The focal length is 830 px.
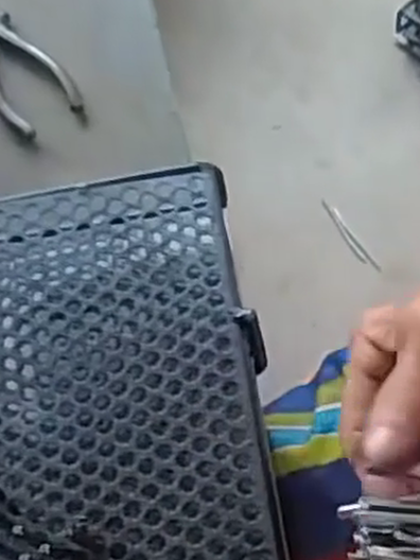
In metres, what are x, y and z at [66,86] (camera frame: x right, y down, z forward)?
(-0.095, -0.128, 0.578)

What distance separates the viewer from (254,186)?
1.113 meters

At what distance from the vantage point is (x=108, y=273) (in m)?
0.436

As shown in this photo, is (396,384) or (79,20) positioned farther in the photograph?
(79,20)

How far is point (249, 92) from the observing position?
1168mm

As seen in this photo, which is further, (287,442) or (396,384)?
(287,442)

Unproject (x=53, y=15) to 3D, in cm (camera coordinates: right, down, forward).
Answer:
(-10.7, -18.2, 60.2)

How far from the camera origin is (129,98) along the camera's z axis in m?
0.568

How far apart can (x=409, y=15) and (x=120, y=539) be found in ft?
3.143

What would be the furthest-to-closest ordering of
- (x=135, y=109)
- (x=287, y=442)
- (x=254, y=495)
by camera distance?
(x=135, y=109) > (x=287, y=442) > (x=254, y=495)

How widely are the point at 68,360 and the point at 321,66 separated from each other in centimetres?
87.6

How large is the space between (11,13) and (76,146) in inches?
4.68

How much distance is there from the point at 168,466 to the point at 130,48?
31.8 centimetres

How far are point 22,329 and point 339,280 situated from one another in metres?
0.664

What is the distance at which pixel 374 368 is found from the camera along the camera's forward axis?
343 mm

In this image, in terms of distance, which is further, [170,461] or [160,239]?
[160,239]

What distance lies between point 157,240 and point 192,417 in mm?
97

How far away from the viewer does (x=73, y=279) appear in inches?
17.24

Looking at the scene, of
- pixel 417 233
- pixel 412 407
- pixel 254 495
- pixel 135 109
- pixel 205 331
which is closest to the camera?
pixel 412 407

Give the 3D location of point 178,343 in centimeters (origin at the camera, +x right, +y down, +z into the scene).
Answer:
(-1.5, 3.1, 41.4)

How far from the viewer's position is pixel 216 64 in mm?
1173

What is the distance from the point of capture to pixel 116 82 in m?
0.576

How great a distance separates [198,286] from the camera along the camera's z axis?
424mm
